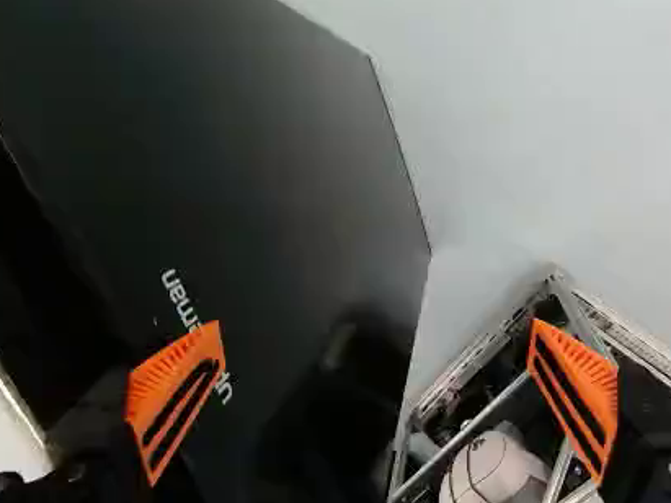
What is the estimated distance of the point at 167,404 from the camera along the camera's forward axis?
0.469ft

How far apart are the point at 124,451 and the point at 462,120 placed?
2.709 feet

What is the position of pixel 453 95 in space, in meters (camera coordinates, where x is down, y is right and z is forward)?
(-0.326, 0.247, 0.788)

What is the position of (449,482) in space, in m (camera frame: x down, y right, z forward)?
(0.356, 0.177, 0.589)

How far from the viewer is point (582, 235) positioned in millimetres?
798

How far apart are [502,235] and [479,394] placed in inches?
14.36

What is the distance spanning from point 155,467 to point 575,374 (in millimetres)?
148

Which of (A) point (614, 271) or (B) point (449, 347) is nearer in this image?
(A) point (614, 271)

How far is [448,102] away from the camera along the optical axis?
79.5cm

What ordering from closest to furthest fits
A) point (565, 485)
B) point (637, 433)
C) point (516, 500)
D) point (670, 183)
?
point (637, 433)
point (565, 485)
point (516, 500)
point (670, 183)

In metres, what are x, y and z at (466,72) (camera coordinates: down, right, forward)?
(-0.365, 0.268, 0.767)

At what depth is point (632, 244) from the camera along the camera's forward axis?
0.771m

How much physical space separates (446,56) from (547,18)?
0.643ft

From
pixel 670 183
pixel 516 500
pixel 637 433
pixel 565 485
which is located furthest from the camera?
pixel 670 183

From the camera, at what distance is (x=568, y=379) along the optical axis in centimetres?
13.5

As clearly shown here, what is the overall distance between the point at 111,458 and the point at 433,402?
94.5 centimetres

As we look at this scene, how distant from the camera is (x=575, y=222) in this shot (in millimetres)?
793

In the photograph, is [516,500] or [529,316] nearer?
[516,500]

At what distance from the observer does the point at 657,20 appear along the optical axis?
2.108 ft

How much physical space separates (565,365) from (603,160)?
31.16 inches

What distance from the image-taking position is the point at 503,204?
2.711ft

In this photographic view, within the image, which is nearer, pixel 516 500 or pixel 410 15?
pixel 516 500

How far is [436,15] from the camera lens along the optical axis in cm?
74.9
